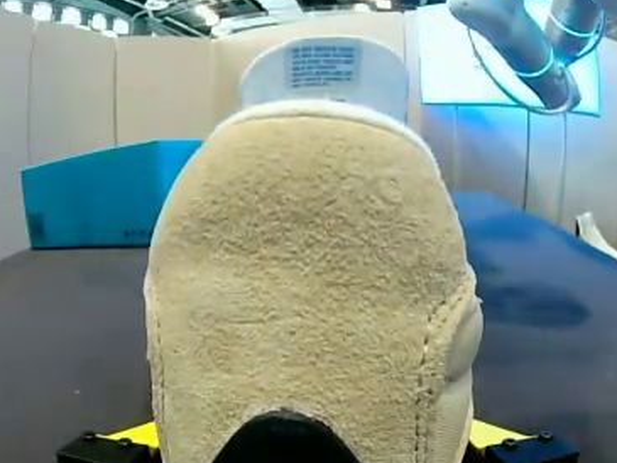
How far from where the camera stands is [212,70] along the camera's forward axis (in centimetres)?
264.1

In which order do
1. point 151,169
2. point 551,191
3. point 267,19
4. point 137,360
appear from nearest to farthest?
point 137,360 < point 151,169 < point 551,191 < point 267,19

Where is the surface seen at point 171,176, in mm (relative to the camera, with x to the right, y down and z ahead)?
(-184, -78, 457)

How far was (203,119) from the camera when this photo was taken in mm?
2675

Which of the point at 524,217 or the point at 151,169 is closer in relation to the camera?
the point at 151,169

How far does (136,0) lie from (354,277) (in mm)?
5910

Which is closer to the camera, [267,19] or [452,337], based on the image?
[452,337]

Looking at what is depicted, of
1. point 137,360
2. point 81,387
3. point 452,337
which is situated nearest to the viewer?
point 452,337

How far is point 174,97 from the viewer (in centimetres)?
249.2

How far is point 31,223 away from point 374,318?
2.077 feet

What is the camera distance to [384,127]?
7.1cm

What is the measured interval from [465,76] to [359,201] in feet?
6.82

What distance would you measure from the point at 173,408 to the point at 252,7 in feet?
19.60

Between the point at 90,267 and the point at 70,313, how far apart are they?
13.7 cm

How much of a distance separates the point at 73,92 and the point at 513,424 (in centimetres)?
255.1

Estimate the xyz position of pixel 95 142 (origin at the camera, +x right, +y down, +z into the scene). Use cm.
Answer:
(-147.1, -66.5, 212.9)

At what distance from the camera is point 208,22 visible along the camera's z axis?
493.0cm

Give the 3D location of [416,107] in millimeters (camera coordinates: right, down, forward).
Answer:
(697, -836, 2192)

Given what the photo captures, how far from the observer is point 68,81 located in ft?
5.74

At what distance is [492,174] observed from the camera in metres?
2.05

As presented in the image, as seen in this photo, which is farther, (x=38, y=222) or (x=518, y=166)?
(x=518, y=166)

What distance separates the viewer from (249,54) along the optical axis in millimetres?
2534

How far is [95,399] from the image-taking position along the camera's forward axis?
15.0 cm
